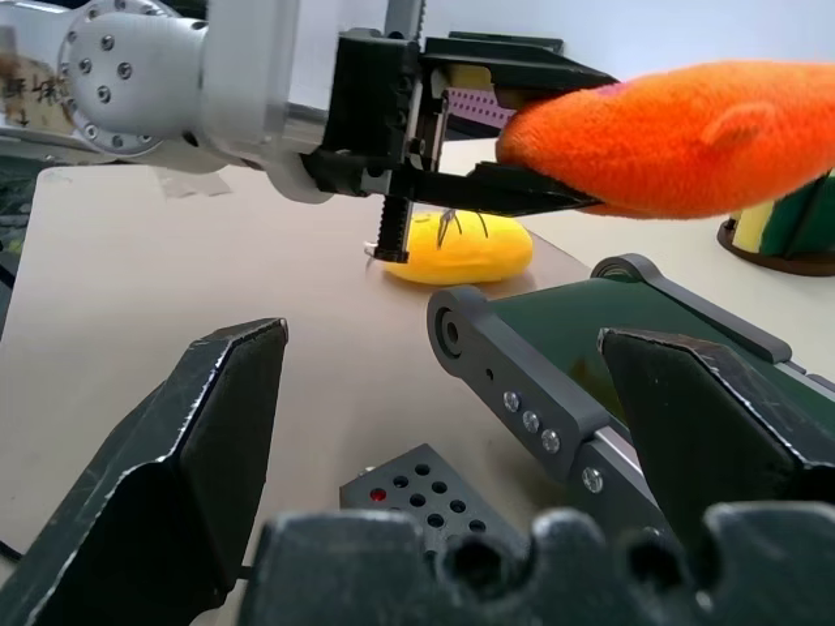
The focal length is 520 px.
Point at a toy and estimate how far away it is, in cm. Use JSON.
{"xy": [706, 140], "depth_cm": 12.5}
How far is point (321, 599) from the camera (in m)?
0.04
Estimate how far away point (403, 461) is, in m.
0.19
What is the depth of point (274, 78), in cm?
11.0
